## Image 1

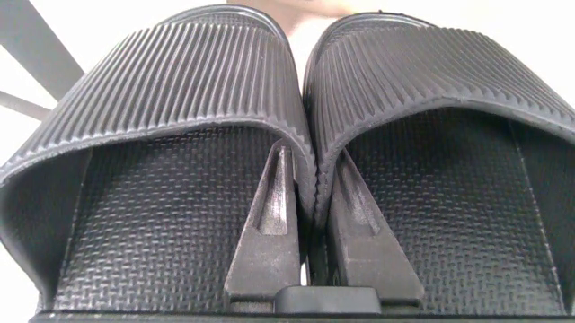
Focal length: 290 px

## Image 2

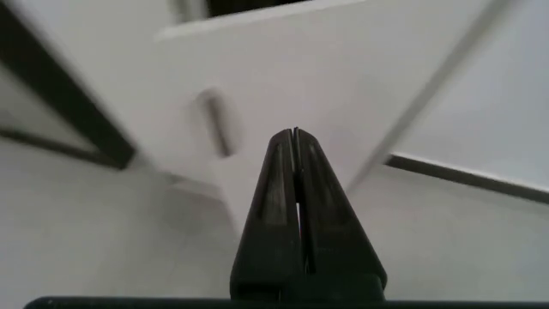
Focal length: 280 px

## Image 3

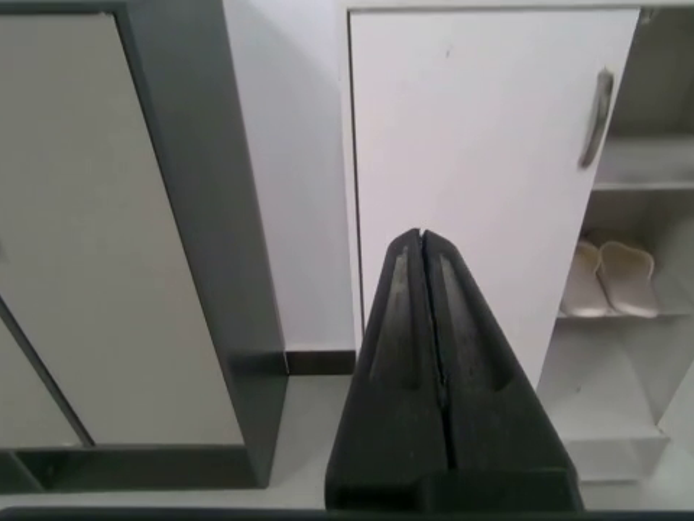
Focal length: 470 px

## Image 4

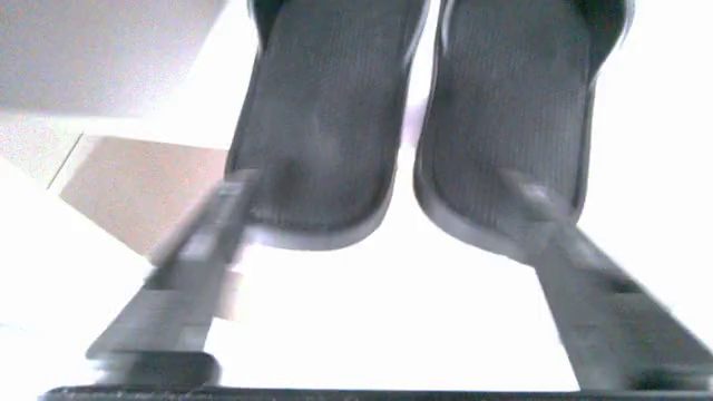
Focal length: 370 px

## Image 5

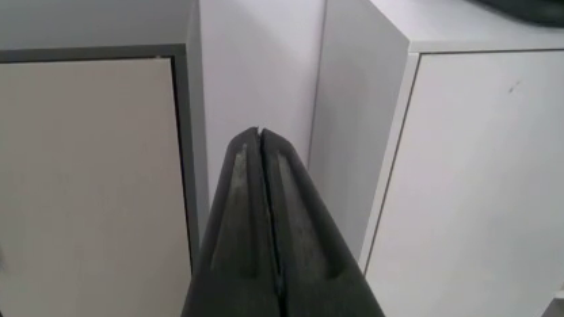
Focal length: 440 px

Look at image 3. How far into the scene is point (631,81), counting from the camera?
~653 millimeters
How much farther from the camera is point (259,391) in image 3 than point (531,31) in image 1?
405 millimeters
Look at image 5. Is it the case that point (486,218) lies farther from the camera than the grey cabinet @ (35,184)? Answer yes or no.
yes
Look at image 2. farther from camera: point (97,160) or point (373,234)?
point (97,160)
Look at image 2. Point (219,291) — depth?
~834 millimeters
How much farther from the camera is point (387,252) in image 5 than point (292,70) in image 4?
300 millimeters
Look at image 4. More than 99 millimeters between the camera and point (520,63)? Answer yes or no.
yes
